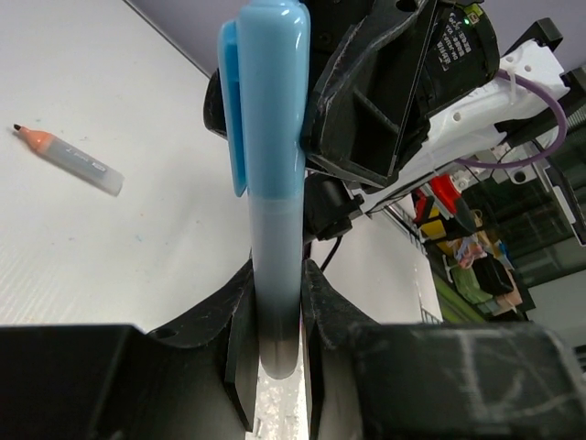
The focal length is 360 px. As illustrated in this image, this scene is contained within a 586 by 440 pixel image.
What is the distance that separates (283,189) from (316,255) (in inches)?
20.67

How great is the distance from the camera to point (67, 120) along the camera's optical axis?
1.229ft

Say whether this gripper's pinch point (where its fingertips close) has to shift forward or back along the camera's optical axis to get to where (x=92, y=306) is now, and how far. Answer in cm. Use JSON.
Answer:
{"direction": "forward", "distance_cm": 16.0}

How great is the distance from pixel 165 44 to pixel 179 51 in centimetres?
2.9

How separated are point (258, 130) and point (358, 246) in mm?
677

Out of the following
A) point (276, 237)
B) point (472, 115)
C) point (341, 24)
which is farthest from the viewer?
point (472, 115)

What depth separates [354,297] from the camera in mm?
642

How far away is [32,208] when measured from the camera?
0.309 meters

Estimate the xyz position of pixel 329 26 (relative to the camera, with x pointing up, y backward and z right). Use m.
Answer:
(0.090, -0.160, 0.015)

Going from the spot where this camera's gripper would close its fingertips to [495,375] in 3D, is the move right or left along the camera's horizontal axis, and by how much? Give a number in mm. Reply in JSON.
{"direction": "right", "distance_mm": 24}

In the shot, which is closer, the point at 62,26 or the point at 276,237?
the point at 276,237

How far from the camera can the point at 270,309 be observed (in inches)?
4.29

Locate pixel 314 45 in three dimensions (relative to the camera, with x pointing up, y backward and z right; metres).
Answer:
(0.082, -0.163, 0.009)

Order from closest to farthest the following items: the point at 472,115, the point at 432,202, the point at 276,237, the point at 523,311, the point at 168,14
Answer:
the point at 276,237, the point at 472,115, the point at 168,14, the point at 432,202, the point at 523,311

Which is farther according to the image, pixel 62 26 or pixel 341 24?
pixel 62 26

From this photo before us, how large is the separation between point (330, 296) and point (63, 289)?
0.289 m

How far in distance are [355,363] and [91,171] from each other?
39.7 cm

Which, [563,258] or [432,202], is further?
[563,258]

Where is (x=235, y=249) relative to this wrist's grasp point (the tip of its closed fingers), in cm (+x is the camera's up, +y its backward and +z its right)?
(-1.6, -32.7, -7.4)

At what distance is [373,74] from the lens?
0.142 m

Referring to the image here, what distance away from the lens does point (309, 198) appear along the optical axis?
1.550 feet

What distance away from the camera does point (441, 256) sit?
3261 mm

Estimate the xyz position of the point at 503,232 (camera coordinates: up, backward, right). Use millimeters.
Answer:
(-81, -4003, 2336)

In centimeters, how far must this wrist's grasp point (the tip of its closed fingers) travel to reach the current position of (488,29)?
18.7

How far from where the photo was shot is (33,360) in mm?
33

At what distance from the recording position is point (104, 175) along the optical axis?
37.2 cm

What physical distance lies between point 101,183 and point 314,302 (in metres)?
0.351
